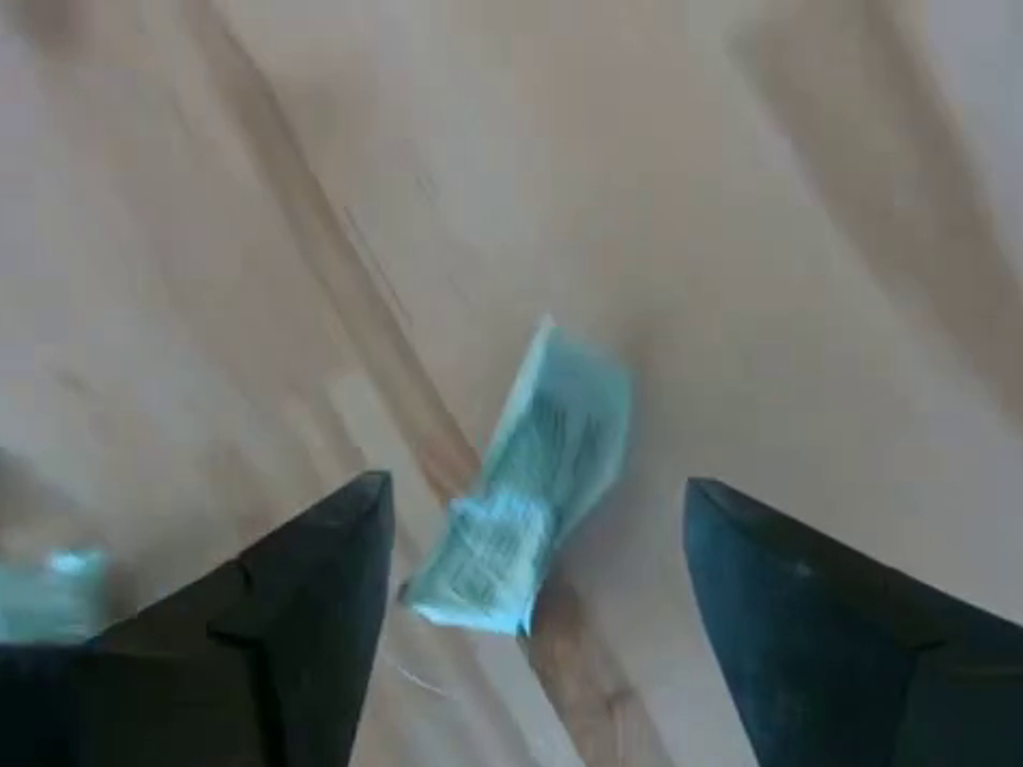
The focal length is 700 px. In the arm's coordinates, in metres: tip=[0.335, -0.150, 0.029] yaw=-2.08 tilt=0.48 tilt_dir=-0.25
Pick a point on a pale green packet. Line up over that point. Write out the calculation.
Pale green packet: pixel (555, 452)
Where the gripper would land: (556, 509)
Offset right in the image ~ -0.001 m
Offset up in the image ~ 0.011 m
Image right, in the arm's axes = (cos(yaw), sin(yaw)) = (cos(-2.08), sin(-2.08)) = (-0.487, -0.873)
Image up, in the arm's axes = (-sin(yaw), cos(yaw)) = (0.873, -0.487)
Move = offset right * image right + offset up * image up = -0.001 * (-0.487, -0.873) + 0.011 * (0.873, -0.487) = (0.010, -0.004) m
New position = tip + move = (0.335, -0.150) + (0.010, -0.004) = (0.345, -0.154) m
Distance to move = sqrt(0.010**2 + (-0.004)**2) = 0.011 m
Already lined up (within 0.02 m)? 0.011 < 0.02, so yes
